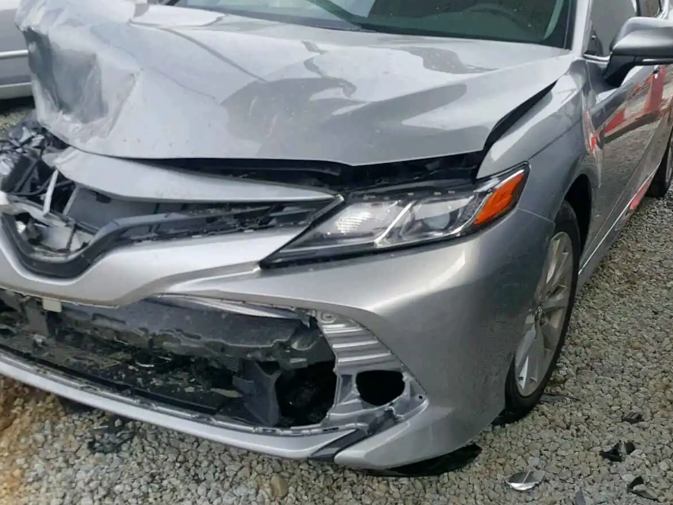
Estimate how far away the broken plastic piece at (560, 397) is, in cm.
308.0
